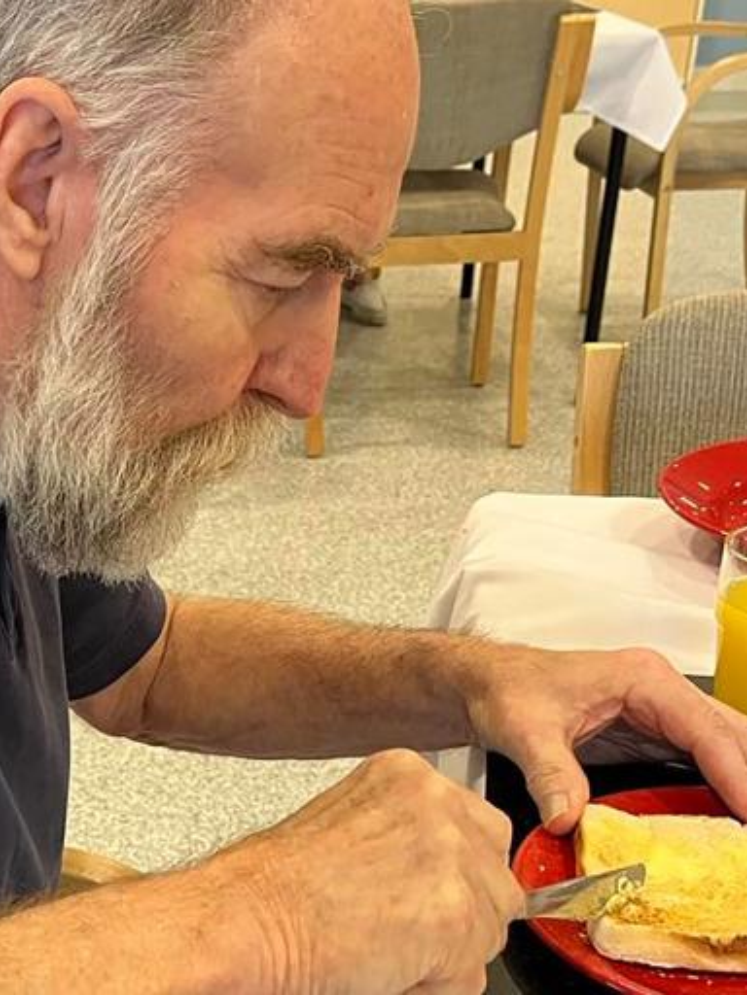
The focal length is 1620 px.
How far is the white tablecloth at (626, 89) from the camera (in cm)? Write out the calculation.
Edges: (589, 56), (685, 105)
Actual size: about 22.8 cm
Apparent size = sqrt((685 - 589)^2 + (105 - 56)^2) = 108 px
Distance = focal length * actual size / apparent size = 1620 * 22.8 / 108 = 342.0 cm
